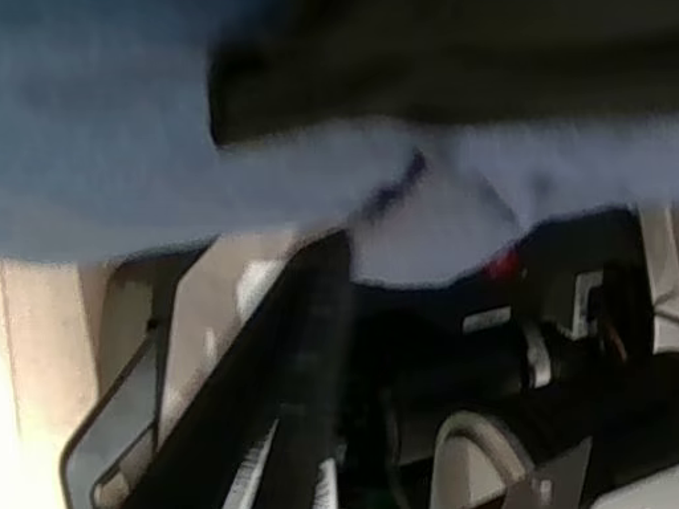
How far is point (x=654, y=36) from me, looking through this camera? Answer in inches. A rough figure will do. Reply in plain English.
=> Estimated at 7 in.
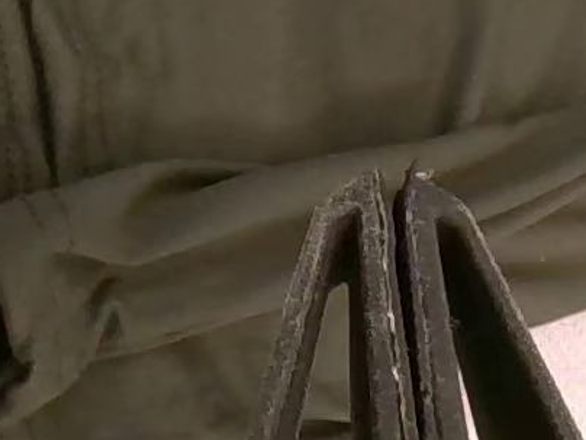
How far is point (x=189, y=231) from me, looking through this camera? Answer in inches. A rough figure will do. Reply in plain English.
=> Estimated at 8 in.
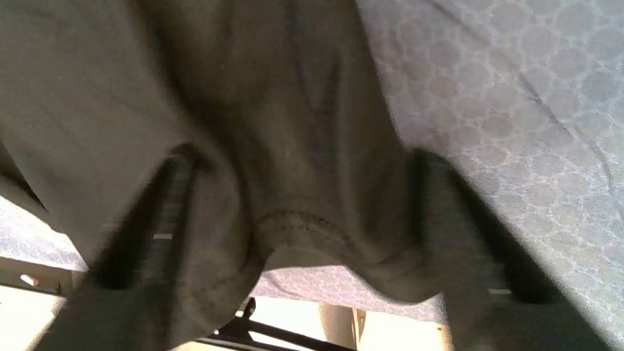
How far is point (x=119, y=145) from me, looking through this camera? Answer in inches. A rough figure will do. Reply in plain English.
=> Estimated at 6 in.
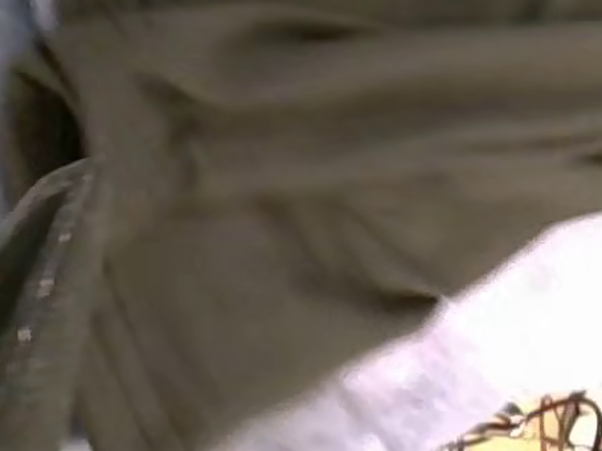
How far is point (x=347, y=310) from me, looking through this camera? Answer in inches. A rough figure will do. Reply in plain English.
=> Estimated at 8 in.
